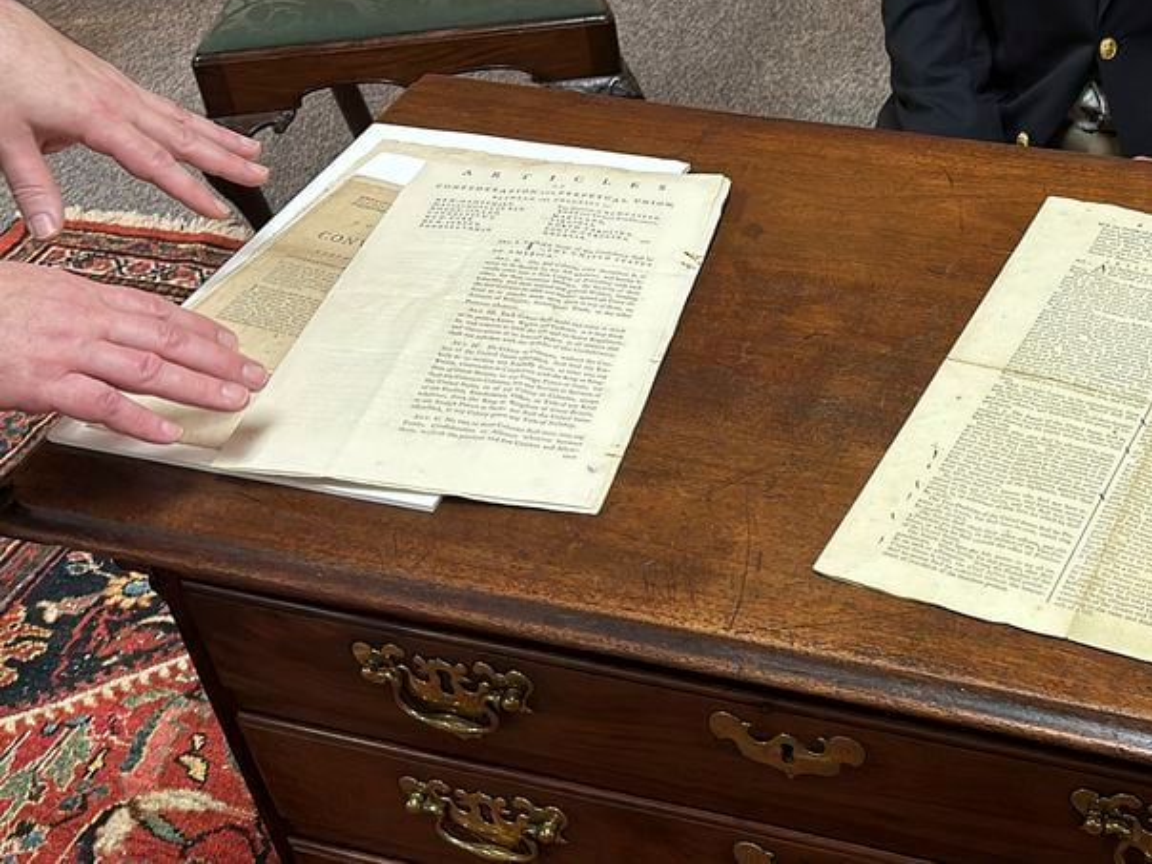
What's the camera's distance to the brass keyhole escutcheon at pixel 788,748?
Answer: 141 cm
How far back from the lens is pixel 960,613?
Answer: 132 cm
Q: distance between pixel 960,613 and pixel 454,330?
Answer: 39 cm
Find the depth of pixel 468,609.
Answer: 135 cm
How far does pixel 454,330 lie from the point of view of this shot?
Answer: 150 cm
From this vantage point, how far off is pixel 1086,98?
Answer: 196 cm
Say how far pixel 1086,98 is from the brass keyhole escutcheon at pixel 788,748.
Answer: 75 cm
